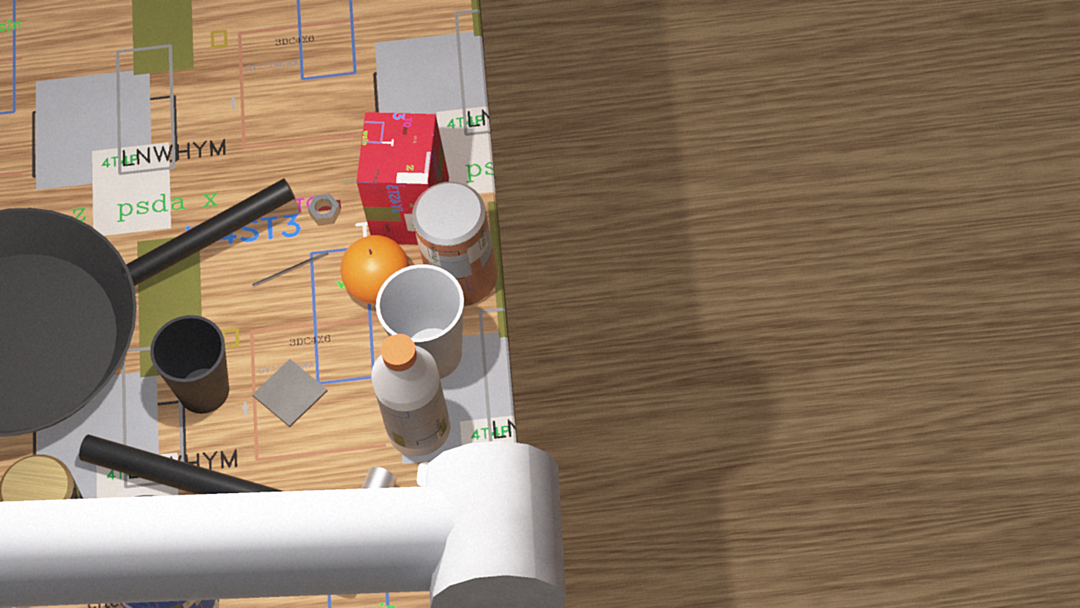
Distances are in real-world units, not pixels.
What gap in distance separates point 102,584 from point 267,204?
628mm

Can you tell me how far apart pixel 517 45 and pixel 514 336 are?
0.406 m

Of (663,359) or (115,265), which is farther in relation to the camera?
(663,359)

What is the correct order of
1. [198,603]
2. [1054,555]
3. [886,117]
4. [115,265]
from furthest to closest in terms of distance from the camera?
[886,117] → [1054,555] → [115,265] → [198,603]

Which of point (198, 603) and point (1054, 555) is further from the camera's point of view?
point (1054, 555)

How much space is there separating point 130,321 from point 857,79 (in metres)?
1.248

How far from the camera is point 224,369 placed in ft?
9.510

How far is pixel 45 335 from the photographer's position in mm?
2994

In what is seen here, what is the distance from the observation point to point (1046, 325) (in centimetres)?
371.5

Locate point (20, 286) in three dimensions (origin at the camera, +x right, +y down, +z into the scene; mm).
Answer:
(-488, -16, 3022)

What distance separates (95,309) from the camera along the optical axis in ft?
9.852

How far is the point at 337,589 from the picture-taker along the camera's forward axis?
244.9 cm

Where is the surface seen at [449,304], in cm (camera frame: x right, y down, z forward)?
(-8.2, 0.0, 291.7)

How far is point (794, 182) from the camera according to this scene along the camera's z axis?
3.836 meters

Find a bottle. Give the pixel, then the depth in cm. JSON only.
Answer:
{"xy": [410, 396], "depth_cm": 281.0}

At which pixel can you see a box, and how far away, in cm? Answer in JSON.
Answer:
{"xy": [398, 170], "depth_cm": 291.8}

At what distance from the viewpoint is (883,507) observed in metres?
3.623

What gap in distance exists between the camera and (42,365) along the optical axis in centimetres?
297.9

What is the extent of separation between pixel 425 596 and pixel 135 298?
39.6cm
